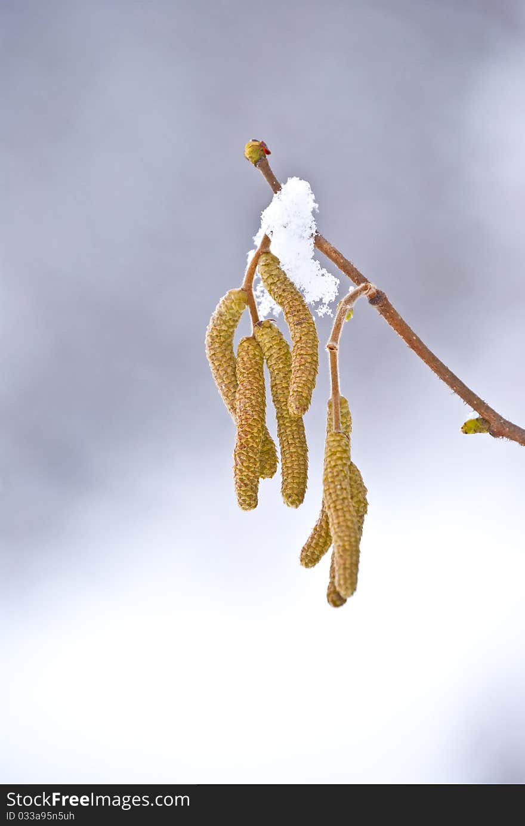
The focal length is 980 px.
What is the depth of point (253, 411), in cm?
21.5
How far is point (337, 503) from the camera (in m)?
0.199
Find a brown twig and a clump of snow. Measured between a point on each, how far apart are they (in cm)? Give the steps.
Brown twig: at (334, 346), depth ≈ 21.2 cm
Clump of snow: at (295, 247), depth ≈ 22.0 cm
Difference in the image plane ≈ 2.4 cm
Depth difference = 22.0 − 21.2 = 0.8 cm
Straight-line distance = √(difference in the image plane² + depth difference²) = √(2.4² + 0.8²) = 2.5 cm
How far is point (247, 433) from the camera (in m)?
0.213
